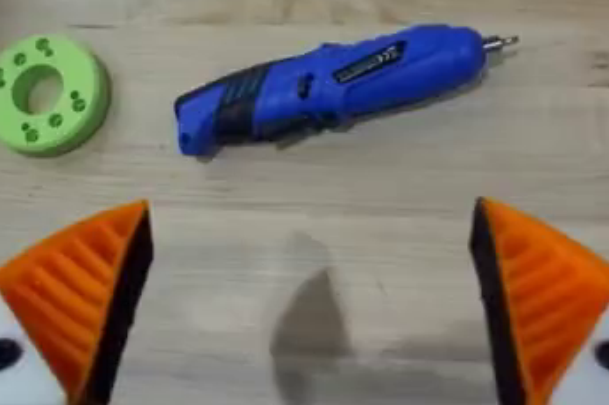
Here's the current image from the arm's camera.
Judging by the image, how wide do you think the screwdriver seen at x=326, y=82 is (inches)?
2.0 in

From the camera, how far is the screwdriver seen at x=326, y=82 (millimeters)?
404 mm

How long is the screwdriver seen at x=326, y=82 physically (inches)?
9.0 in

